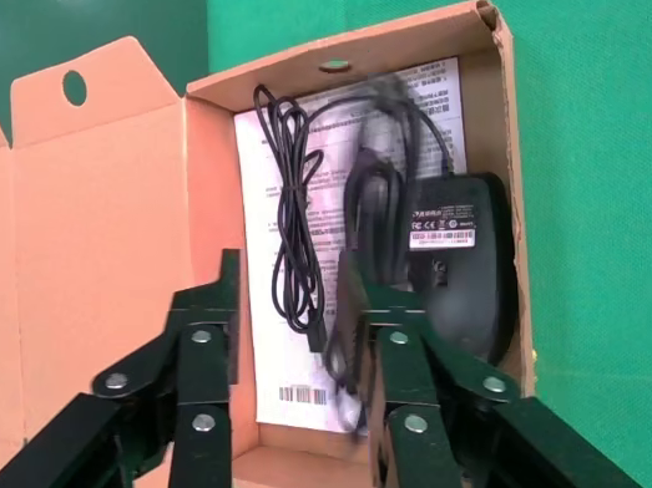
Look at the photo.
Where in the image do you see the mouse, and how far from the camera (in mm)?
(469, 279), 252 mm
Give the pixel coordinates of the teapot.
I can't find the teapot in this picture.
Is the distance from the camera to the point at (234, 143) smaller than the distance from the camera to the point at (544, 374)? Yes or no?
no
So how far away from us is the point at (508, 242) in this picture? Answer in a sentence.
In this image, the depth of the point at (508, 242) is roughly 252 mm.
